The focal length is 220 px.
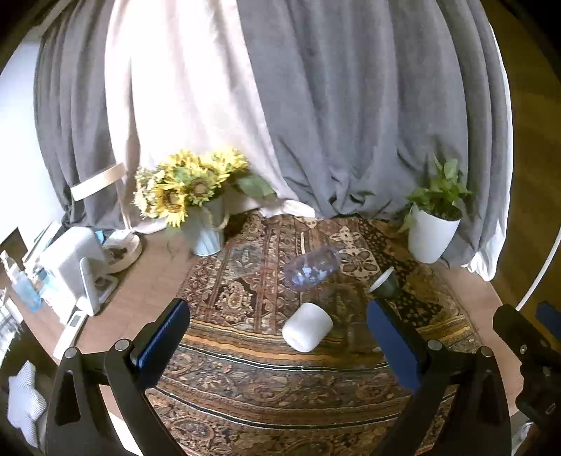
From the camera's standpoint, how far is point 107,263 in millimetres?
422

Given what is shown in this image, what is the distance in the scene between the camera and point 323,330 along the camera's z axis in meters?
0.321

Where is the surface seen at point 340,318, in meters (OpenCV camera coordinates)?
(0.121, 0.158, 0.387)

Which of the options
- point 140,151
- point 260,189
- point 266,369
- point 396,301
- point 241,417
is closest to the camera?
point 241,417

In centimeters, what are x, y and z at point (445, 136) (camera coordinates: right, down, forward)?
(40.8, -24.5, 36.1)

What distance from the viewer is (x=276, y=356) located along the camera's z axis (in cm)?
32.8

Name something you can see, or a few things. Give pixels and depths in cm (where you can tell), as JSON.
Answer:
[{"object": "white cup", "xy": [306, 327], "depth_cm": 31.6}, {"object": "sunflower vase", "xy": [207, 231], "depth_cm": 51.6}, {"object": "small dark green cup", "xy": [384, 284], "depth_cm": 38.3}, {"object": "blue bottle", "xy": [25, 286]}, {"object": "clear purple-tinted tumbler", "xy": [311, 267]}, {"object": "white plant pot", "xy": [432, 236], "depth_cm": 43.1}]

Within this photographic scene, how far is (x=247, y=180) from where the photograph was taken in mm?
532

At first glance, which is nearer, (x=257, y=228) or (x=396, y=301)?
(x=396, y=301)

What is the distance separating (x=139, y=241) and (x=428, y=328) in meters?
0.819

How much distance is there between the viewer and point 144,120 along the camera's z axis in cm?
47.5

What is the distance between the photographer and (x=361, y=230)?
2.090 feet

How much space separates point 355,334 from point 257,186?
409 millimetres

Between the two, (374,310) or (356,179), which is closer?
(374,310)

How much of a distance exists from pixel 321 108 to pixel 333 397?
1.906ft

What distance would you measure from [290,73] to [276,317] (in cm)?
52.2

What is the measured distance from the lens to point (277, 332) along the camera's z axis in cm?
37.1

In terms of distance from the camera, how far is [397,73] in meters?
0.318
